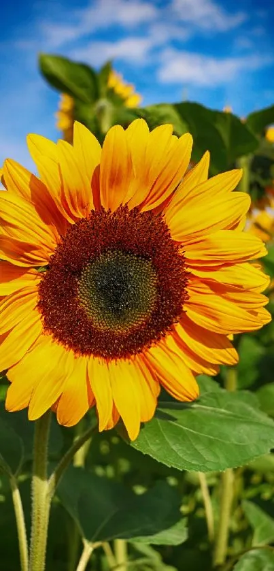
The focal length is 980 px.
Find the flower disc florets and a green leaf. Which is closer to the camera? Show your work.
Flower disc florets: at (113, 284), depth: about 70.6 cm
Green leaf: at (116, 506), depth: about 85.1 cm
Depths: 70.6 < 85.1
Closer: flower disc florets
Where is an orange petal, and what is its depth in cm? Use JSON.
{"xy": [115, 169], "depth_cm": 64.5}
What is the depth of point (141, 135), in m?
0.64
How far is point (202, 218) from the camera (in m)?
0.67
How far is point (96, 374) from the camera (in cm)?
68.5
